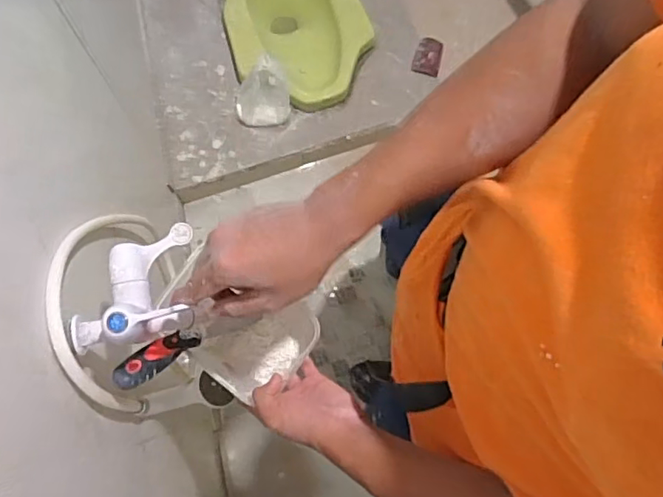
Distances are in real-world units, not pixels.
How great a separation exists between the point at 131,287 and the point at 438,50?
120.4 cm

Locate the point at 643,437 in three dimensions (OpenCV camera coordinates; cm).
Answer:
(12.7, 7.8, 24.5)

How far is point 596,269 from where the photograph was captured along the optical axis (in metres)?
0.282

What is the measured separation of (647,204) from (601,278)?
0.126 feet

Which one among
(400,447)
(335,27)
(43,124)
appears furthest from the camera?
(335,27)

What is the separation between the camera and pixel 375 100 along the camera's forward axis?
4.774 feet

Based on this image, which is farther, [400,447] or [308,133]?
[308,133]

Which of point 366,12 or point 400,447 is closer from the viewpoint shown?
point 400,447

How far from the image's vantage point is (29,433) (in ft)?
3.846

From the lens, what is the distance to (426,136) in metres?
0.422

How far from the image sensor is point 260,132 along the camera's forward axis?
4.582ft

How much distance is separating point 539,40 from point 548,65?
0.018 metres

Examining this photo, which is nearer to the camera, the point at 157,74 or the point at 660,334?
the point at 660,334

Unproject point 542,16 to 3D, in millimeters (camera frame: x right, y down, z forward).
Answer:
(142, -159, 405)

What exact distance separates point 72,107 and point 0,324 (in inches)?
21.39

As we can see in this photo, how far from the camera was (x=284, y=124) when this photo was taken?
1.407 metres

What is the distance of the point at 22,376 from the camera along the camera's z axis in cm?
121.1

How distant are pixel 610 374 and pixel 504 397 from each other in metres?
0.116

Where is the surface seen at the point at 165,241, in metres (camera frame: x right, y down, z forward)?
(-0.166, -0.007, 0.539)

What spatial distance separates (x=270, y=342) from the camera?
63.8 cm

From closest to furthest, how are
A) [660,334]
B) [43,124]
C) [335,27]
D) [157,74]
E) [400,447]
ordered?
[660,334], [400,447], [43,124], [157,74], [335,27]

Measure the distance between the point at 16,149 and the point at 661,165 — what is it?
1.314m

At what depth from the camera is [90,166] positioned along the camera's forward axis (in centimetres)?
130.2
